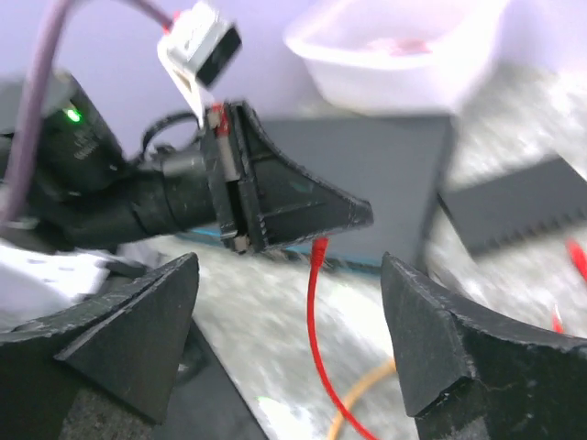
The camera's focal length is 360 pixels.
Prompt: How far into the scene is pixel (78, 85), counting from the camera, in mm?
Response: About 184 millimeters

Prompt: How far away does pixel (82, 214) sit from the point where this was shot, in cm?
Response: About 22.2 centimeters

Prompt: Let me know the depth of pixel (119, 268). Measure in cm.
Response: About 44.1 centimeters

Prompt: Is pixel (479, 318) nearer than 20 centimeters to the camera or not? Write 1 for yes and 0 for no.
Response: 1

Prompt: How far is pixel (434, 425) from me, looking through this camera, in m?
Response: About 0.088 meters

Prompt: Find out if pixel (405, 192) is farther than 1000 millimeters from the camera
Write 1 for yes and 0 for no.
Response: 0

